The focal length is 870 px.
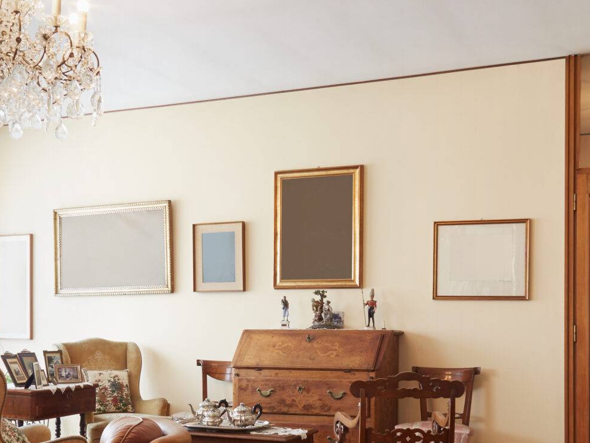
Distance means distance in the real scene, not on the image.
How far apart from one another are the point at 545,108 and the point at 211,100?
2559 millimetres

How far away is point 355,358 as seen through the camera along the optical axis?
233 inches

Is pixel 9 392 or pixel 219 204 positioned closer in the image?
pixel 9 392

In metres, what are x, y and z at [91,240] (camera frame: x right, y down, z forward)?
(-1.74, 0.17, 7.35)

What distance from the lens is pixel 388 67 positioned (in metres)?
6.27

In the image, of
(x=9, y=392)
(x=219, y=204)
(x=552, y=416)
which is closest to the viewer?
(x=9, y=392)

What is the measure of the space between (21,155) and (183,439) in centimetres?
547

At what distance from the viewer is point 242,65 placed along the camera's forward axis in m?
6.18

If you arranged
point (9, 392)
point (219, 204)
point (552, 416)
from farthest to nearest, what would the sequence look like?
1. point (219, 204)
2. point (552, 416)
3. point (9, 392)

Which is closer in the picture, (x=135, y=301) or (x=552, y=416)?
(x=552, y=416)

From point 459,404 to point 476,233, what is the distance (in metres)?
1.21

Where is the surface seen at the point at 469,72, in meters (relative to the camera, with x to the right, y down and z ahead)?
(1.21, -1.02, 6.29)

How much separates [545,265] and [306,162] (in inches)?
75.6

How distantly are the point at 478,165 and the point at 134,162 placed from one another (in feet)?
9.32

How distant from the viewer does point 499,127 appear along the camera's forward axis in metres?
6.18

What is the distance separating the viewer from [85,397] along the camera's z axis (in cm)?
514

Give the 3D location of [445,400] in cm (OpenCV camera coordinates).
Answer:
(108, 129, 617)

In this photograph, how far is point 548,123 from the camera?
6.05m

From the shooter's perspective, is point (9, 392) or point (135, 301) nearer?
point (9, 392)

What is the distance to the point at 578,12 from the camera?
5.24 metres

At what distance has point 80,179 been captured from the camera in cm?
748

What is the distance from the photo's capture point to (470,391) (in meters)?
5.99

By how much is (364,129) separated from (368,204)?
0.56m
